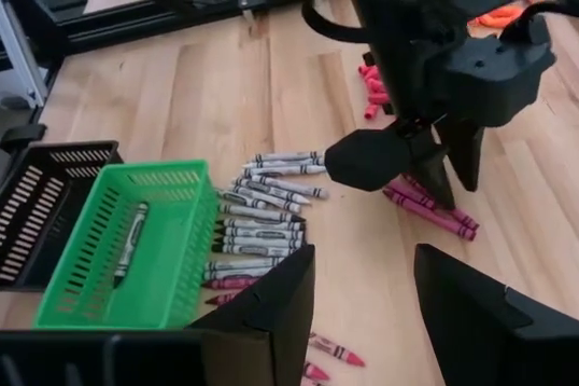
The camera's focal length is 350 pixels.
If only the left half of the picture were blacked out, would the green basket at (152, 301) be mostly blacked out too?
Yes.
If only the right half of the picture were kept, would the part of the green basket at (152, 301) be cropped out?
Yes.
